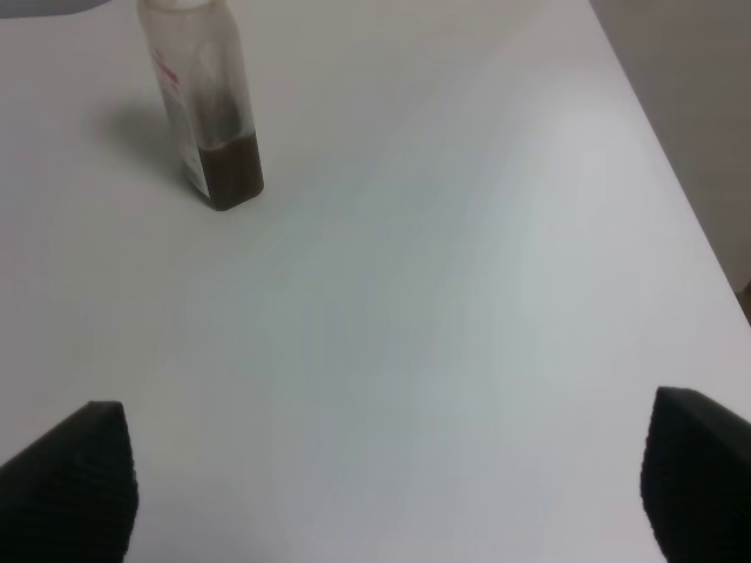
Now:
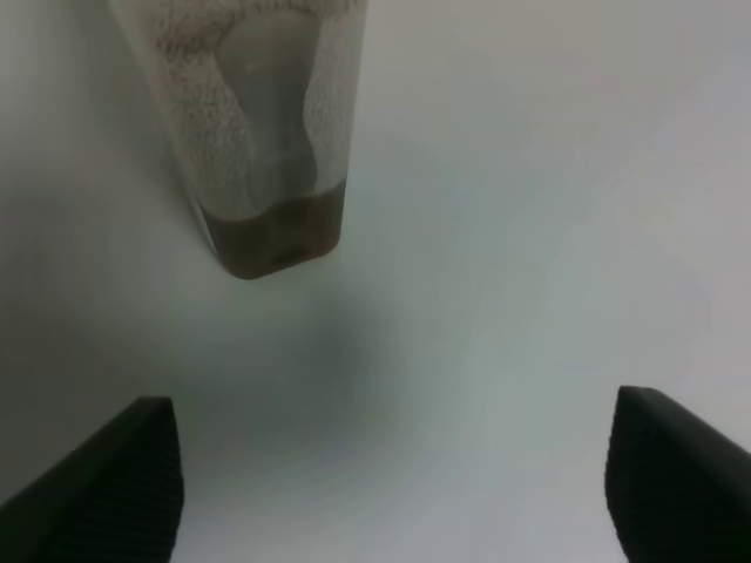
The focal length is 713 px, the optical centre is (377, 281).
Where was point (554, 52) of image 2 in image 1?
[340, 108]
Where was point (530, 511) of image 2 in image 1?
[362, 269]
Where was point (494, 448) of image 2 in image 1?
[342, 251]
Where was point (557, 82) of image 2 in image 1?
[344, 119]
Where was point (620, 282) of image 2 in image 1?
[387, 184]
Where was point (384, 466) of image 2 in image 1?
[293, 265]
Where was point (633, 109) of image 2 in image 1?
[381, 123]
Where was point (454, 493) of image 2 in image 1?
[327, 269]
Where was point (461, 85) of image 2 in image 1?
[300, 127]
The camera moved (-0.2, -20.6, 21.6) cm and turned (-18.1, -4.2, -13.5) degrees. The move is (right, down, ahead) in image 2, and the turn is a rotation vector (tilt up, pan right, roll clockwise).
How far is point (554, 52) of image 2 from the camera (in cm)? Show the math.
Same point in image 1: (340, 108)
Lens distortion: small
Without the rotation = (340, 108) rotated by (18.1, 4.2, 13.5) degrees = (467, -156)
Parallax in y = -156 − 52 = -208 px
Pixels from centre = -156 − 281 = -437 px
Depth = (focal length × move down − pixels from centre × move ahead) ÷ parallax = (713 × (-20.6) − (-437) × 21.6) ÷ (-208) = (-14687.8 − (-9439.2)) ÷ (-208) = -5248.6 ÷ (-208) = 25.2 cm
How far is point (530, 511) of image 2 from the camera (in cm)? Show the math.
Same point in image 1: (362, 269)
Lens distortion: small
Without the rotation = (362, 269) rotated by (18.1, 4.2, 13.5) degrees = (446, 39)
Parallax in y = 39 − 511 = -472 px
Pixels from centre = 39 − 281 = -242 px
Depth = (focal length × move down − pixels from centre × move ahead) ÷ parallax = (713 × (-20.6) − (-242) × 21.6) ÷ (-472) = (-14687.8 − (-5227.2)) ÷ (-472) = -9460.6 ÷ (-472) = 20.0 cm
